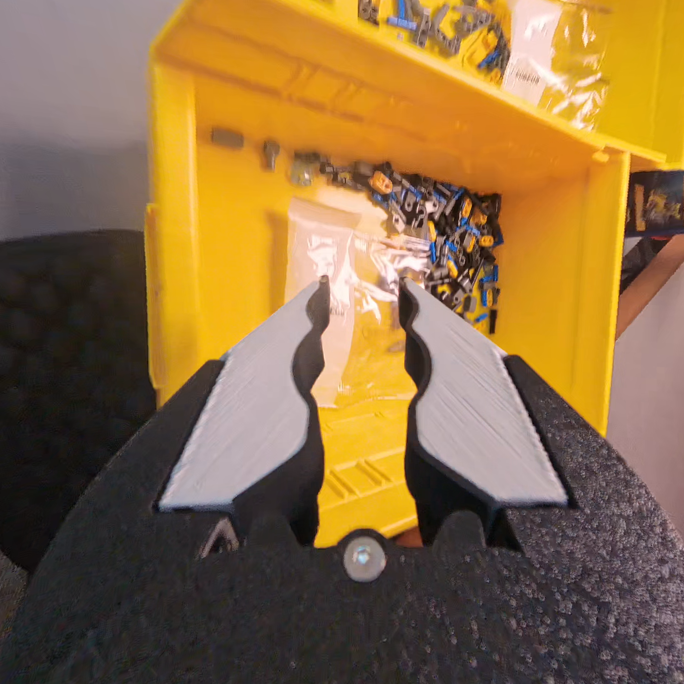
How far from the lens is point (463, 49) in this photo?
28.1 cm

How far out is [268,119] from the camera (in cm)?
19.2

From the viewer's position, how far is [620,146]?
0.24 m

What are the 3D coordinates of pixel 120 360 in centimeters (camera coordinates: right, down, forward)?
(-11.5, 0.8, 20.7)

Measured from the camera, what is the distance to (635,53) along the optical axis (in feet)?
0.94

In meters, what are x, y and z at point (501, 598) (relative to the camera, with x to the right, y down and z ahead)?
(0.021, 0.033, 0.049)

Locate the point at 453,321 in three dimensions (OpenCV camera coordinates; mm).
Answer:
(33, -7, 107)

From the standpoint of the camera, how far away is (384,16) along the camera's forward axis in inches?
9.93

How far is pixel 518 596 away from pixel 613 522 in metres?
0.02

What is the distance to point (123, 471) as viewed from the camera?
2.84 inches

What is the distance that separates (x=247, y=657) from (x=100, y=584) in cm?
2.6

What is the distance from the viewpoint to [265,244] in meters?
0.23

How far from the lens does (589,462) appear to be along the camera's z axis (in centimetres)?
6.8

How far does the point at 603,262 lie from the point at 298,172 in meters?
0.23

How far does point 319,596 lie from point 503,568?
0.082 feet

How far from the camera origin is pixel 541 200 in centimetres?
29.3

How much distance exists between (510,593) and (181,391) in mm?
73

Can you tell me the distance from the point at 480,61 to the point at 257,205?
23.1 cm
